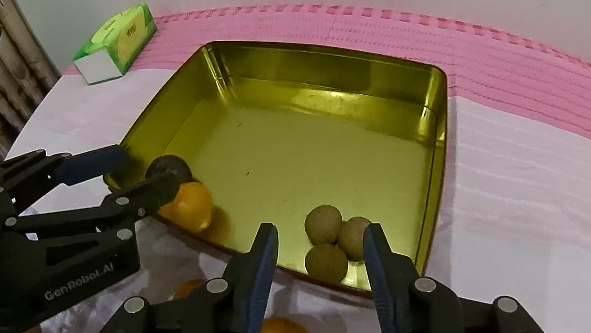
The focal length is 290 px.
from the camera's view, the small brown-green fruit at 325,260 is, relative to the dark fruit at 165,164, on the right.
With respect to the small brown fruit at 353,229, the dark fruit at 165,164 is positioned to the left in the frame.
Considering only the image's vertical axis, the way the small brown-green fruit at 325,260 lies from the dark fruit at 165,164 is down.
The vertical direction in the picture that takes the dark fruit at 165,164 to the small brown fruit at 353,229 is down.
